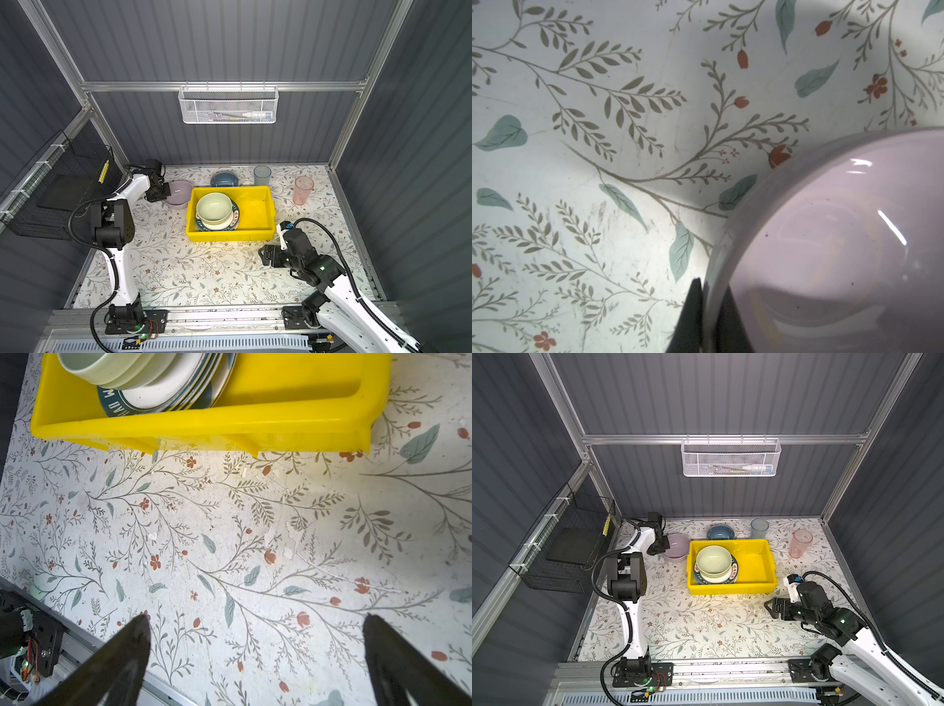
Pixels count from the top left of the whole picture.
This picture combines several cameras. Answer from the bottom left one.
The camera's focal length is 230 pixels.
in gripper frame, up/down to the yellow plastic bin near (297, 364)? Use meters.
=> up: 0.092 m
How far left or right of the fingertips is the yellow plastic bin near (297, 364)? Use meters.
=> right: 0.041 m
If we only count the gripper's forward direction, how far is the yellow plastic bin near (297, 364) from the fingertips? Use meters.
=> 0.197 m
